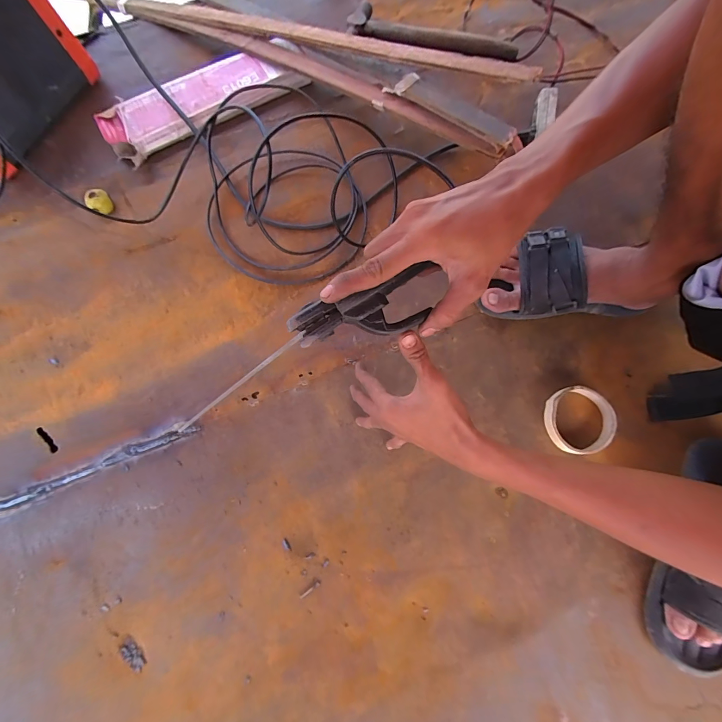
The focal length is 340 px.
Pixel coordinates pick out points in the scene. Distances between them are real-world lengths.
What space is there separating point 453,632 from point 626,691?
0.669ft

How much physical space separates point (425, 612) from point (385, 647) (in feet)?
0.197

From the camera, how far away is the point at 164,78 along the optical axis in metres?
0.600

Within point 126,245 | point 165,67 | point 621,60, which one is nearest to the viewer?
point 621,60

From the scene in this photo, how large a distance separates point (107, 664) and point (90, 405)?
309mm

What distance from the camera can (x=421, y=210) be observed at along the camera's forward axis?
0.265 metres

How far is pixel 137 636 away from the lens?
16.12 inches

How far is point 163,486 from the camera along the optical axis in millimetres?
440

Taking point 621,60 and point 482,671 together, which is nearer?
point 621,60

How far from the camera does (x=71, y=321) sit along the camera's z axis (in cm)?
49.6

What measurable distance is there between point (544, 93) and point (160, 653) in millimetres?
919

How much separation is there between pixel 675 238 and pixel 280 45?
2.024 ft

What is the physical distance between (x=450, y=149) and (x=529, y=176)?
1.131 feet

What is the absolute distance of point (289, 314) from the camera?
1.661 ft

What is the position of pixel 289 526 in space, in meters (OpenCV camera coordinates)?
(-0.090, 0.211, 0.438)

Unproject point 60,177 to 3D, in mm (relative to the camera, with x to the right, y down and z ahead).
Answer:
(-479, -292, 550)

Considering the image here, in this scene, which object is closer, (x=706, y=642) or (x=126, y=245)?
(x=706, y=642)

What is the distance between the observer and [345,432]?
463 millimetres

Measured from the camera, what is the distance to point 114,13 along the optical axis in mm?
647

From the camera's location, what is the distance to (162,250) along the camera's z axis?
523mm

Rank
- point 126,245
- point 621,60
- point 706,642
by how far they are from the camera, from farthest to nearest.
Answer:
point 126,245
point 706,642
point 621,60

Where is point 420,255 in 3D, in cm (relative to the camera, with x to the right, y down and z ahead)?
(4.5, -8.0, 26.0)
